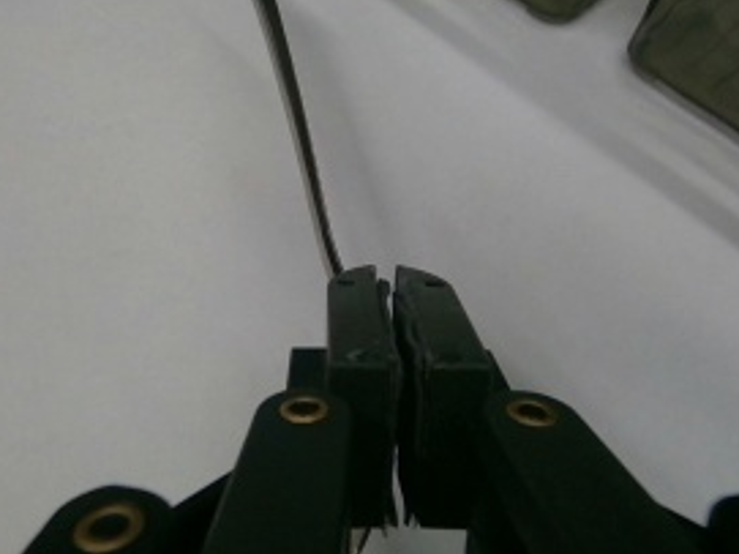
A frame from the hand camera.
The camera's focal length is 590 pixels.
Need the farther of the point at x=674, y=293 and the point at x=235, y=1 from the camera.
the point at x=235, y=1
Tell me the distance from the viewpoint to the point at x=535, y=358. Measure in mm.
148 millimeters
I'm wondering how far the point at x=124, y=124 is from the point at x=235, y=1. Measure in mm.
64 millimeters
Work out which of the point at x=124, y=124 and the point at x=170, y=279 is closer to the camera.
the point at x=170, y=279
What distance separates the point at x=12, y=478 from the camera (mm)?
133 millimeters
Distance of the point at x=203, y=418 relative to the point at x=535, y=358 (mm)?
82 millimeters
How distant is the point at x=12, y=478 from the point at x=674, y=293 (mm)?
168 millimeters
